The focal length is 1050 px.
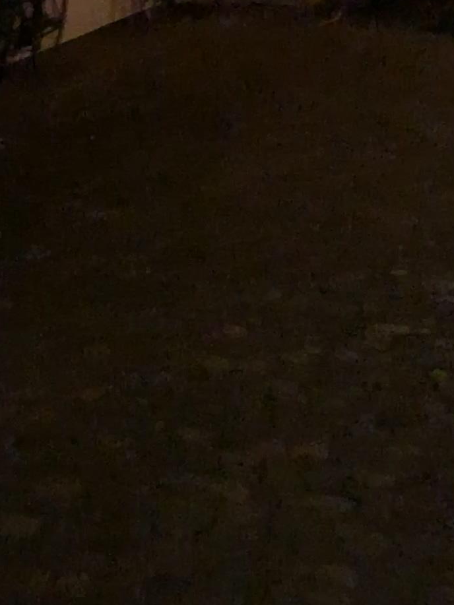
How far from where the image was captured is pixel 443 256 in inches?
167

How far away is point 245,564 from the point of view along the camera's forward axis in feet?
7.58

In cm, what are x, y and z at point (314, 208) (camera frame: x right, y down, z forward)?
(40, -43, 486)

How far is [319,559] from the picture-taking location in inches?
92.1

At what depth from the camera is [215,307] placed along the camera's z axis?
12.1ft

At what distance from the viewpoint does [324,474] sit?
2673 millimetres

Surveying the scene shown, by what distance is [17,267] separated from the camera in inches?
158

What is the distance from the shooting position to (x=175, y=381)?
3132mm

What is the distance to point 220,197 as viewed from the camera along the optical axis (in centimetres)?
496

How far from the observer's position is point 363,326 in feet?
11.6

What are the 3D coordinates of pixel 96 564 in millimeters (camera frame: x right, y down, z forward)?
(-285, 572, 2290)

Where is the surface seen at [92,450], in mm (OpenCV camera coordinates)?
(-353, 386, 2732)
